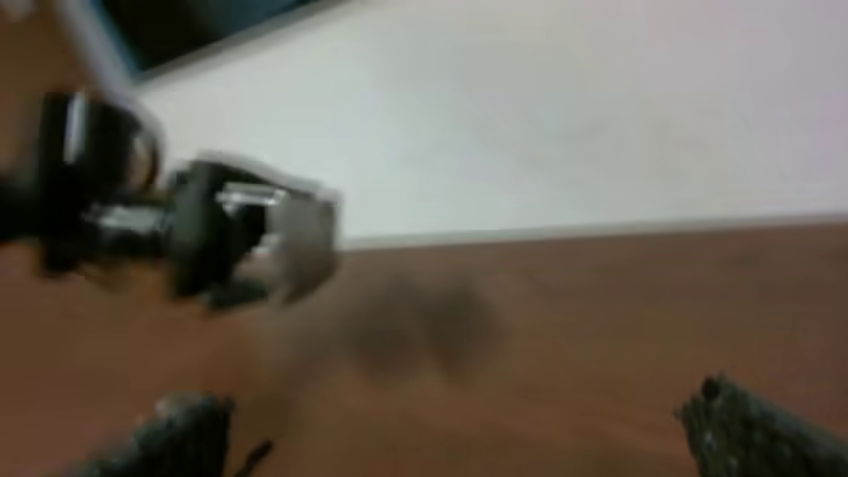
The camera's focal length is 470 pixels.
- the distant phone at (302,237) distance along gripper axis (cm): 25.4
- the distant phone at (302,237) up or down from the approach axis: down
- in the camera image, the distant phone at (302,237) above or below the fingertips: above
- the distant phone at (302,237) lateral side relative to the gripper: left
